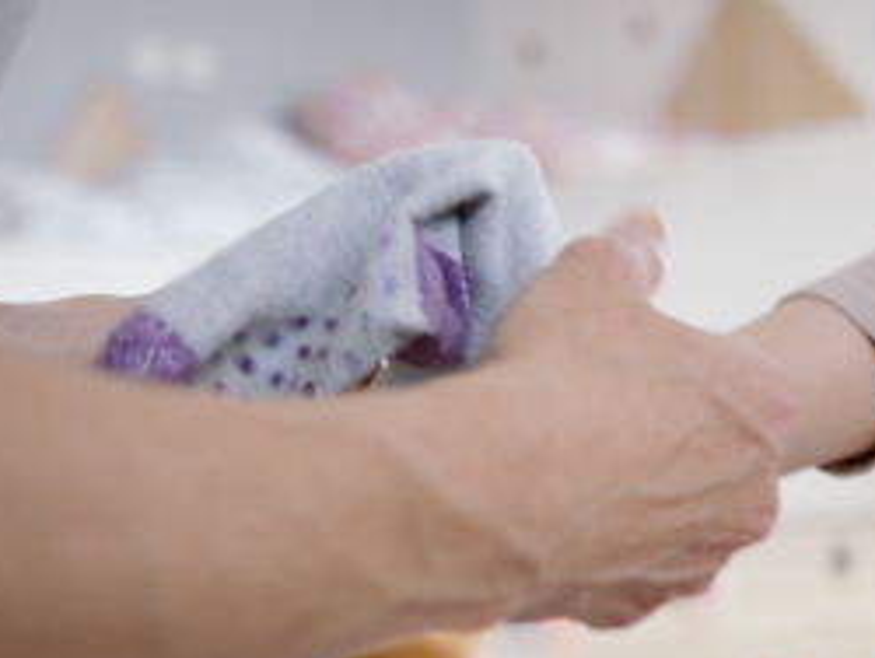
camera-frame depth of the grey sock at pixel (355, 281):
700mm
